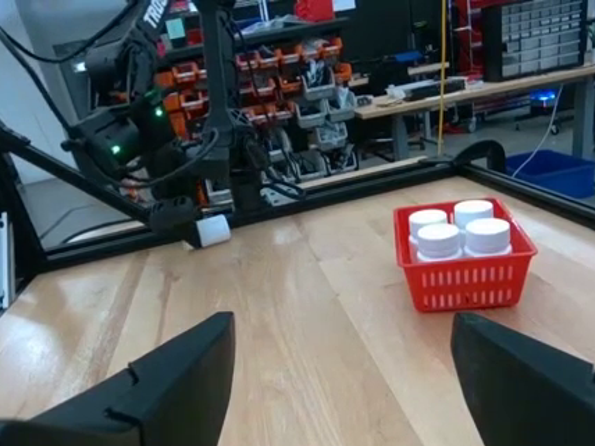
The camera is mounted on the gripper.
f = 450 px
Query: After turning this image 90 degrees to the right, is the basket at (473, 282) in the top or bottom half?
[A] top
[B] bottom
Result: [B]
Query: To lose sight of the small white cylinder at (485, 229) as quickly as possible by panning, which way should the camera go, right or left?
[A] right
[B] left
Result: [B]
